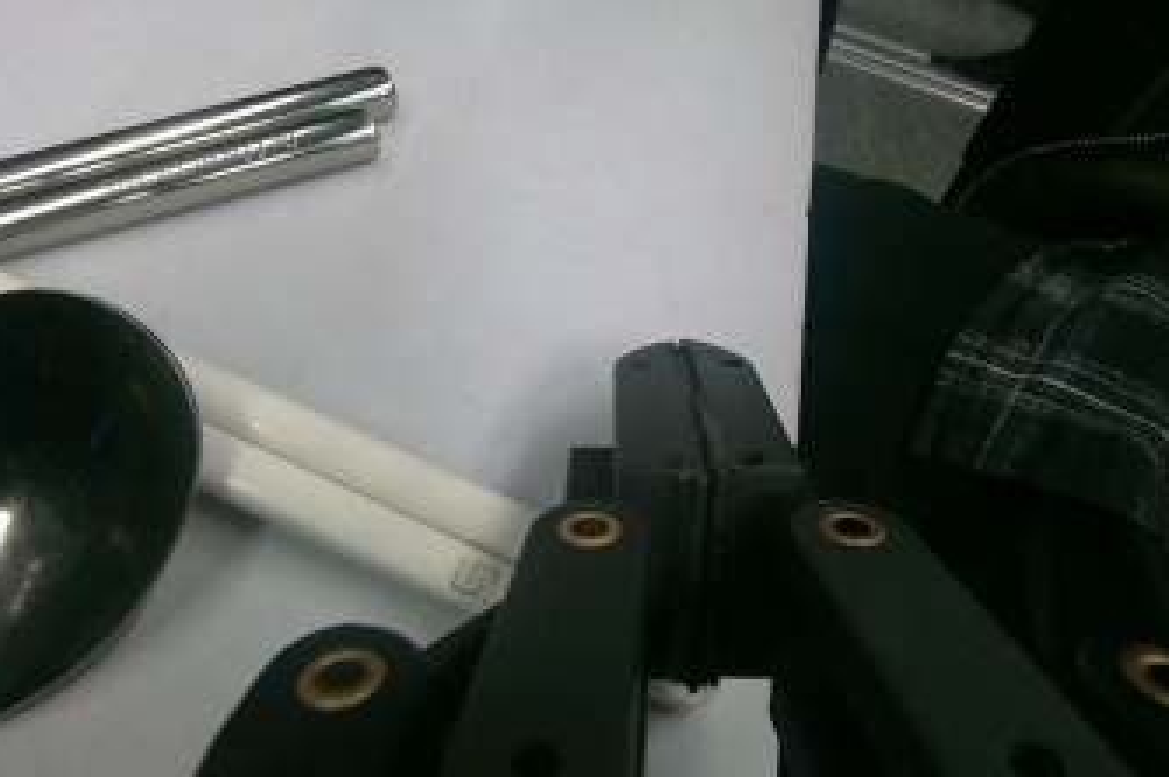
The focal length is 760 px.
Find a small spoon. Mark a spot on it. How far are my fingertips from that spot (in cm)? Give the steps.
Where the fingertips would meet: pixel (674, 406), depth ≈ 11.4 cm
Small spoon: pixel (8, 516), depth ≈ 8.3 cm
Forward = object depth - fingertip depth = 8.3 - 11.4 = -3.1 cm
Right of the fingertips ≈ -7.6 cm
Down from the fingertips ≈ 1.0 cm
Distance = √(forward² + right² + down²) = √((-3.1)² + (-7.6)² + 1.0²) = 8.3 cm
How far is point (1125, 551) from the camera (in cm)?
19.8
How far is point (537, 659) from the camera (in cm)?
5.4
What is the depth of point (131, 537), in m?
0.085
